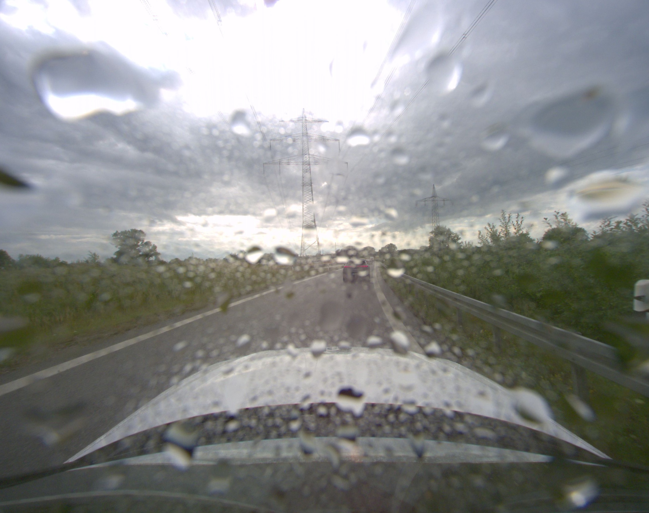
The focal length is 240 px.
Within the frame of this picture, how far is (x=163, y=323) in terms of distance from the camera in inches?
226

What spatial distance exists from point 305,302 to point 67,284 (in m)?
8.86

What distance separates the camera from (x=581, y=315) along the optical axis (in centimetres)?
477

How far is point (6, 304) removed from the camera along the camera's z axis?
6.68m

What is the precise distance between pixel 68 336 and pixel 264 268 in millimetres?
15996

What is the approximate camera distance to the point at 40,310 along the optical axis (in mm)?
7190

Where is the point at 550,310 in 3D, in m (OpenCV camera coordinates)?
(5.12, 1.28, 5.62)

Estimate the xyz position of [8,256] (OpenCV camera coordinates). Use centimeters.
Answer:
(-7111, 30, 5389)

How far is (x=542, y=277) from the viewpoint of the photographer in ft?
17.4

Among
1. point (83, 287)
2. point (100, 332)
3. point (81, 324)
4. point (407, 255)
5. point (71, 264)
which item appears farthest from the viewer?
point (407, 255)

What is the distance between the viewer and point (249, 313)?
681 centimetres

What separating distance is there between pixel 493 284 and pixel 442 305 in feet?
6.12

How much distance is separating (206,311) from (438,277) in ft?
42.0

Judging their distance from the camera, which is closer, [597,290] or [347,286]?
[597,290]

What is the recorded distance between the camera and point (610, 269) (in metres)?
4.48

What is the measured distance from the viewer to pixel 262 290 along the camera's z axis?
12.3 m

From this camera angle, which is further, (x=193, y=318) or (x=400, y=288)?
(x=400, y=288)

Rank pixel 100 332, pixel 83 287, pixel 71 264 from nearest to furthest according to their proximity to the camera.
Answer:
pixel 100 332 < pixel 83 287 < pixel 71 264

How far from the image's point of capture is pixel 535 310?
6.37 m

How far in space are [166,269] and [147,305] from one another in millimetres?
6585

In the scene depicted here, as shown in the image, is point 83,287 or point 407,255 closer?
point 83,287

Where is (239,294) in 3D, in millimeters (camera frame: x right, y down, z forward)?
(-3948, 1728, 10678)

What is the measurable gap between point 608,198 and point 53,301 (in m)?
14.0
